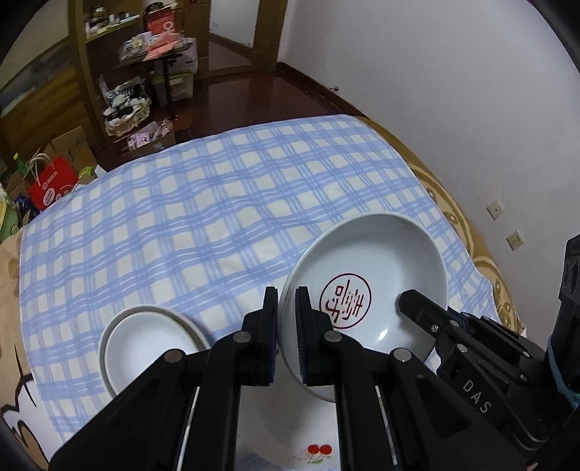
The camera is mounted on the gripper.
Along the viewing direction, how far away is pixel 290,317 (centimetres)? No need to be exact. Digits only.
12
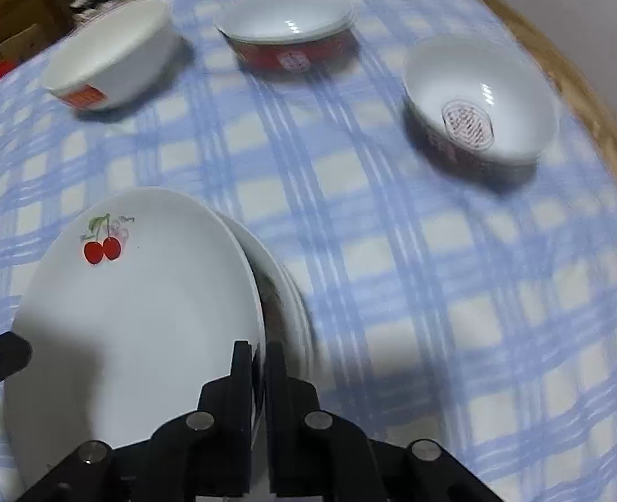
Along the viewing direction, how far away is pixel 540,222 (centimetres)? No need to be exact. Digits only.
20
